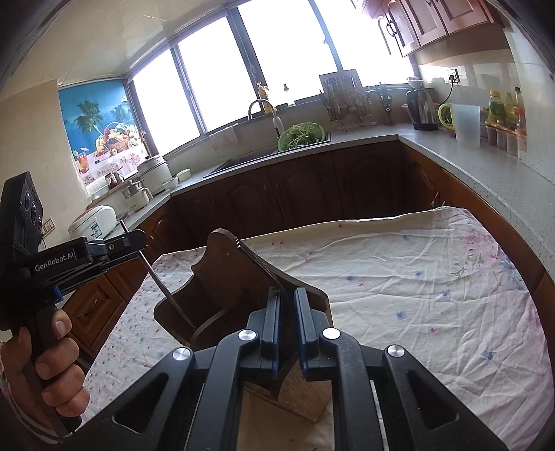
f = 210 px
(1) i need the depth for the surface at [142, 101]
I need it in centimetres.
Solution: Around 159.5 centimetres.
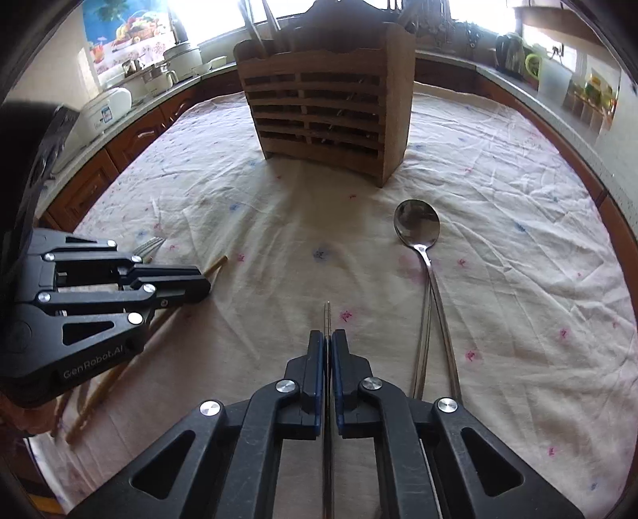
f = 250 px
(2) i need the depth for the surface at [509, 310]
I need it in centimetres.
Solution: Around 12.3 centimetres.
